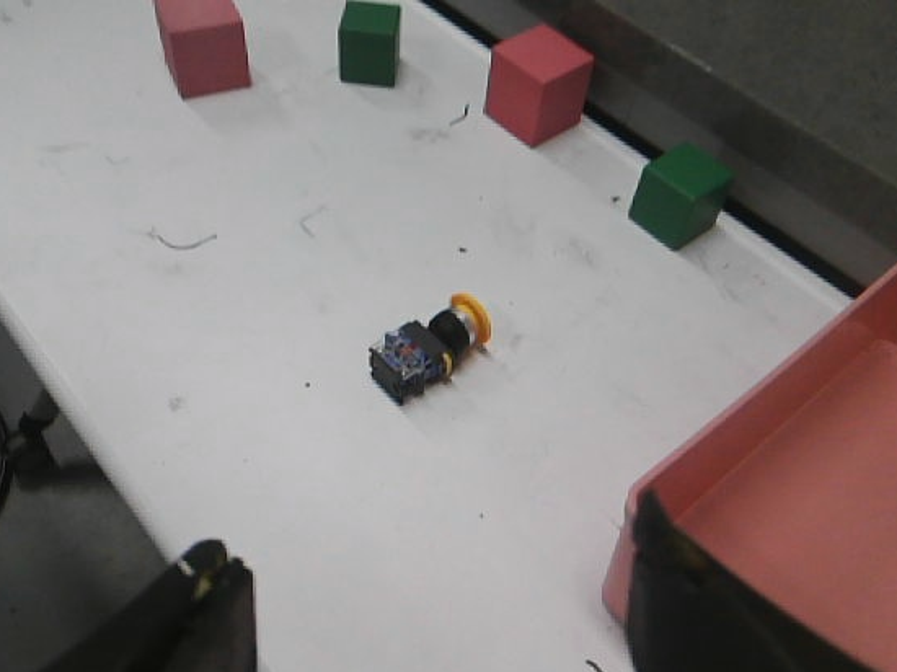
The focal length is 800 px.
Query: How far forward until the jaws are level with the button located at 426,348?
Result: Approximately 0.373 meters
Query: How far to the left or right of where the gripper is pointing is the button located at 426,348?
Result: 0.002 meters left
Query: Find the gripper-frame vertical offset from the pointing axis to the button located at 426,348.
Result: 0.089 meters down
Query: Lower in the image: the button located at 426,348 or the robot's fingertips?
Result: The robot's fingertips
